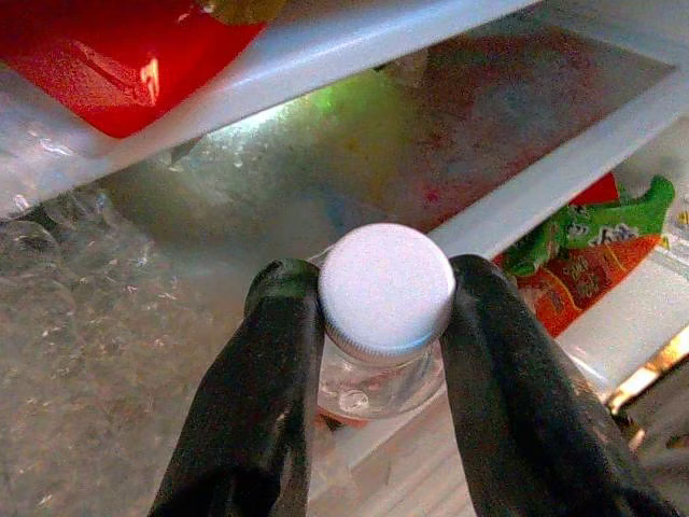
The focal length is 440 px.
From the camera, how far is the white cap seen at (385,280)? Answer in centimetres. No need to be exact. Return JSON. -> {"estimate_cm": 9}
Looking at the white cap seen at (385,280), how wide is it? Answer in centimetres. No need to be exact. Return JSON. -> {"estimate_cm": 3}
